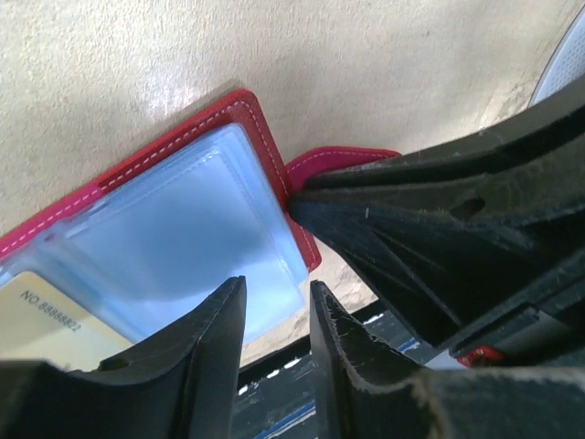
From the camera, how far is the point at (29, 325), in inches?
5.0 in
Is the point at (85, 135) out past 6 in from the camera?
no
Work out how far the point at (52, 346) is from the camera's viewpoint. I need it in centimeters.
13.5 cm
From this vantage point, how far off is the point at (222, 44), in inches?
4.9 in
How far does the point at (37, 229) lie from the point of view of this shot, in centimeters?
11.9 cm
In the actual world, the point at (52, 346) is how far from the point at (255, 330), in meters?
0.088 m
